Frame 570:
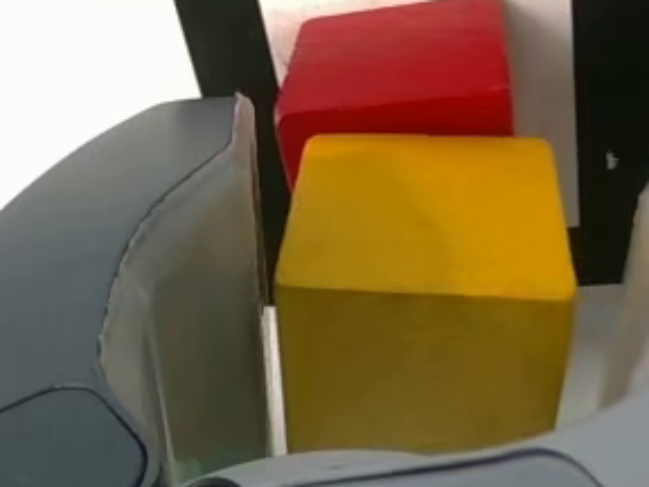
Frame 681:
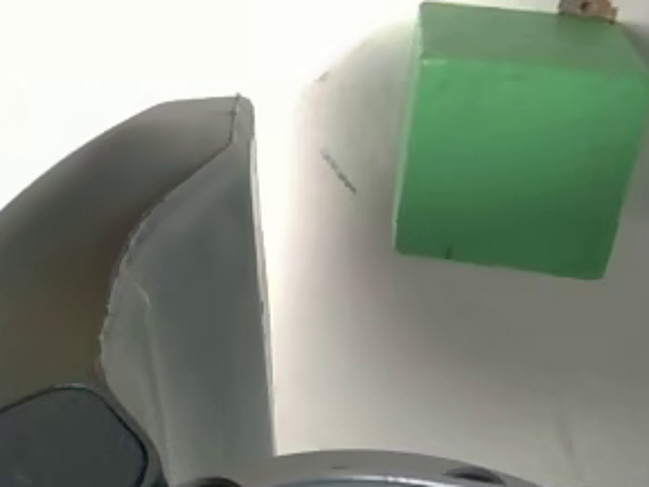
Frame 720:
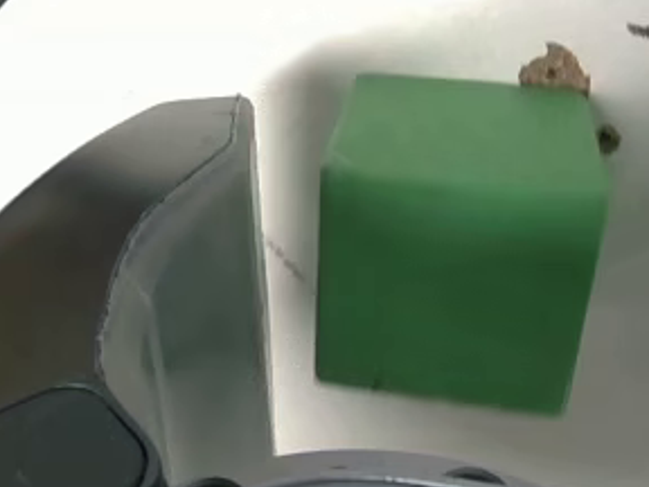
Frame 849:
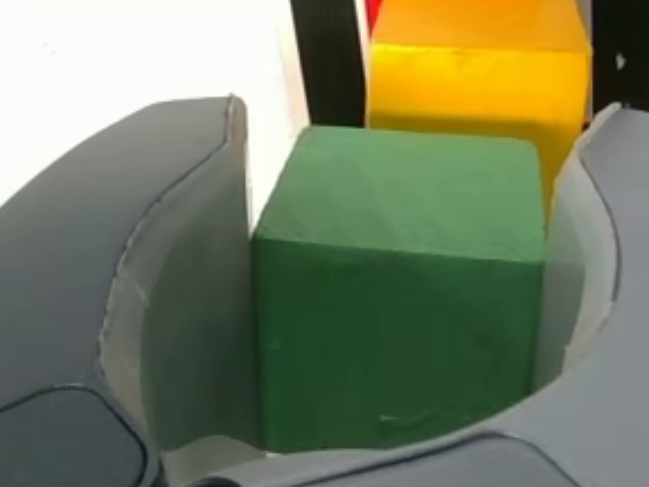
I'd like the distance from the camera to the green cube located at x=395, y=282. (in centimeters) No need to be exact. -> Around 12 cm
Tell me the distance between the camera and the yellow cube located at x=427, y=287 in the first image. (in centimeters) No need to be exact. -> Around 12 cm
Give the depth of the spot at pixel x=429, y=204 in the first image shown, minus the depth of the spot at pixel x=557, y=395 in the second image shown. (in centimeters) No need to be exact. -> -10 cm
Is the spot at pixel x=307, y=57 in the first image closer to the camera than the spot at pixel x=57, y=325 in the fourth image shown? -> No
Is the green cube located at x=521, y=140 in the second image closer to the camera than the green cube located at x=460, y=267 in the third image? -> No
